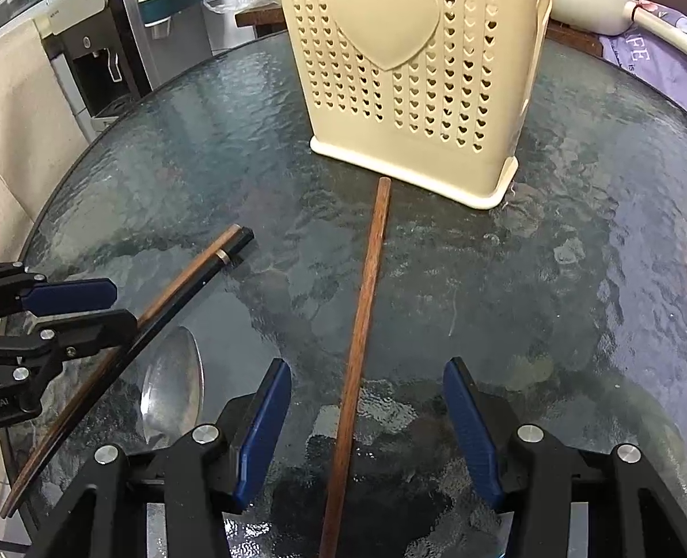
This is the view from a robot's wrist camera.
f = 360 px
Measured from the camera, the single brown chopstick @ (x=360, y=340) is 15.2 cm away.
Measured from the camera, the metal spoon @ (x=173, y=391) is 13.7 cm away.
Measured from the camera, the cream perforated utensil holder @ (x=412, y=46) is 13.3 cm away.
Measured from the camera, the spot at (x=151, y=452) is 7.5 cm away.
Measured from the camera, the spot at (x=467, y=312) is 15.4 cm away.
Measured from the camera, the spot at (x=349, y=295) is 16.6 cm away.
Of the spot at (x=612, y=150) and the spot at (x=469, y=403), the one sitting further away is the spot at (x=612, y=150).
